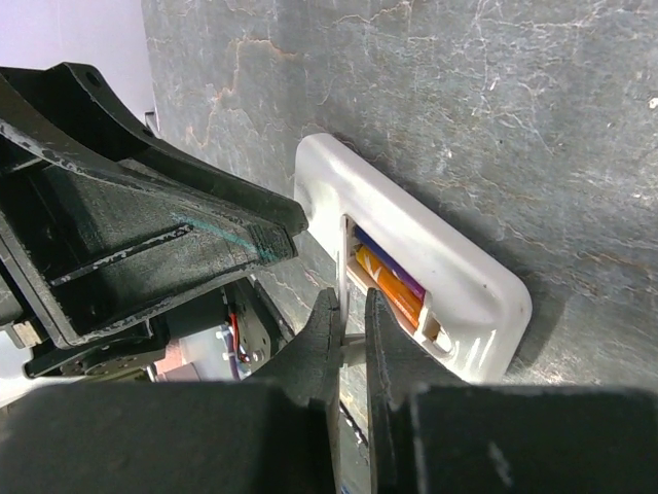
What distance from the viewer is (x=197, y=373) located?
2.414ft

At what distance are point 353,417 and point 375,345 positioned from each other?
2.7cm

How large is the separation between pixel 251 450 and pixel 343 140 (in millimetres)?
182

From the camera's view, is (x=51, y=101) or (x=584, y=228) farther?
(x=51, y=101)

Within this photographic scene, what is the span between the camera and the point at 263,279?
34.8 cm

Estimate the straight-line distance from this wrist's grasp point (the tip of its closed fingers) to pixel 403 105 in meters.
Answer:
0.073

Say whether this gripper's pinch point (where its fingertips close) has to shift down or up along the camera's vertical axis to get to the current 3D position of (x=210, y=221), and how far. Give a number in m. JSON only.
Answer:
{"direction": "up", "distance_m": 0.026}

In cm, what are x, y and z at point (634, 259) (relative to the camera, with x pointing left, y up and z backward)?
(-7.4, -0.3, -10.2)

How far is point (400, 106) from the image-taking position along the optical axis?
163 mm

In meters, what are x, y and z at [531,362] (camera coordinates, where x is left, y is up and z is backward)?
(-0.065, -0.037, -0.138)

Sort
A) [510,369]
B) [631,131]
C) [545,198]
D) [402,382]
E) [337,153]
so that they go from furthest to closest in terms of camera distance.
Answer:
[337,153] → [510,369] → [545,198] → [631,131] → [402,382]

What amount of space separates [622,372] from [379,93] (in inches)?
4.91

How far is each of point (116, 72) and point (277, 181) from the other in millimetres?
399

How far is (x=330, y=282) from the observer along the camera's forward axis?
0.250 metres

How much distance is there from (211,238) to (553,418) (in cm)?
14.3

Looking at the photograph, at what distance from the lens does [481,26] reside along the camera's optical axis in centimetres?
12.4

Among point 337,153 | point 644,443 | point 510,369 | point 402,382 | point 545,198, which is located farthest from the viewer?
point 337,153

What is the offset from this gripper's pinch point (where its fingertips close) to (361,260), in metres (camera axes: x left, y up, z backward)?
(-0.003, 0.012, -0.024)

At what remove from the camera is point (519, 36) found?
11.5cm

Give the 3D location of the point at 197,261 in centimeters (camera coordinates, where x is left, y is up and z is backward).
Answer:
(4.7, -0.5, -16.4)

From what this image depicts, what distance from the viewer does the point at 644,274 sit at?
0.101m

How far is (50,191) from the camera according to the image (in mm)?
158

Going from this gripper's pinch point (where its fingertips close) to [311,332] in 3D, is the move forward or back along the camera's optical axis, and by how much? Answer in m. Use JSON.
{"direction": "back", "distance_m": 0.046}

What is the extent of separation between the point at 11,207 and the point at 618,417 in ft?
0.567

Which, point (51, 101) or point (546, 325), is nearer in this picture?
point (546, 325)

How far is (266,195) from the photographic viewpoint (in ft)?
0.631

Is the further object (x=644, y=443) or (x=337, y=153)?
(x=337, y=153)
